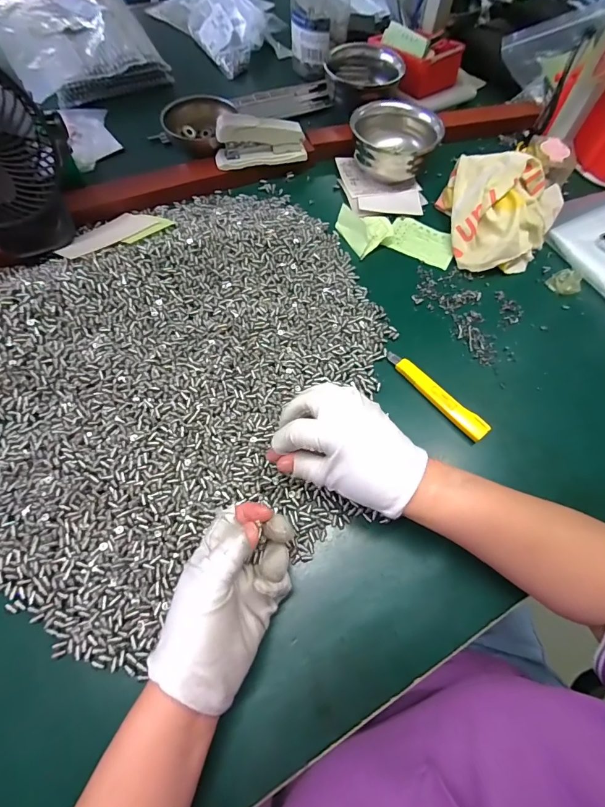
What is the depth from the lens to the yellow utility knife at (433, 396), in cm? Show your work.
Edges: (388, 351), (484, 436)
Actual size across the view: about 13.5 cm
Size in pixels = sqrt((484 - 388)^2 + (436 - 351)^2) = 128 px
Focal length: about 370 px
Distance = focal length * actual size / size in pixels = 370 * 13.5 / 128 = 39.0 cm
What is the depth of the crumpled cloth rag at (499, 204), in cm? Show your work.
Edges: (435, 204), (563, 204)
Actual size across the view: about 16.3 cm
Size in pixels = 563 - 435 = 128 px
Distance = focal length * actual size / size in pixels = 370 * 16.3 / 128 = 47.1 cm
